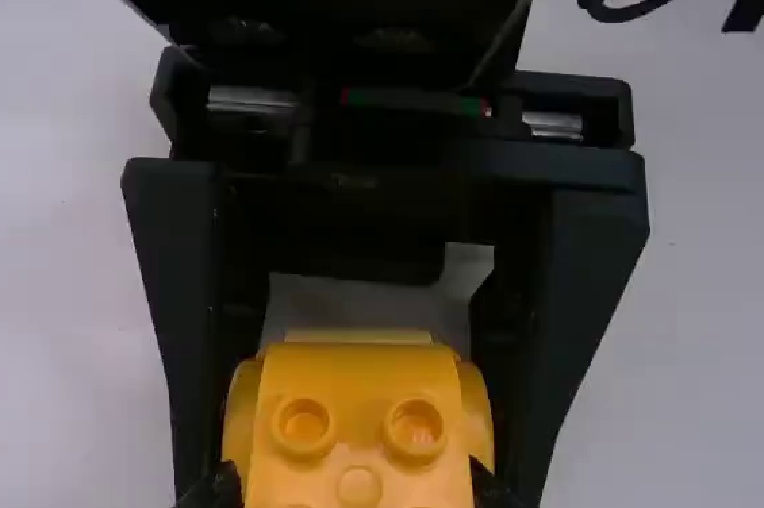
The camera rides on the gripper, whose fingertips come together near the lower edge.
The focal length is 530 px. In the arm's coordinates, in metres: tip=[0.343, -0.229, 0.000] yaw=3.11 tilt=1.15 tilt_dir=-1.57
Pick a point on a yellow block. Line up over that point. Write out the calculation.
Yellow block: pixel (350, 435)
Going straight down, the gripper lands at: (345, 487)
Error right in the image ≈ 0.003 m
Error up in the image ≈ 0.002 m
Image right, in the arm's axes = (cos(yaw), sin(yaw)) = (cos(3.11), sin(3.11)) = (-1.000, 0.032)
Image up, in the arm's axes = (-sin(yaw), cos(yaw)) = (-0.032, -1.000)
Move = error right × image right + error up × image up = 0.003 × (-1.000, 0.032) + 0.002 × (-0.032, -1.000) = (-0.003, -0.002) m
Goal = tip + move = (0.343, -0.229) + (-0.003, -0.002) = (0.340, -0.231) m
Distance to move = √((-0.003)² + (-0.002)²) = 0.004 m
Lined up already (within 0.02 m)? 0.004 < 0.02, so yes
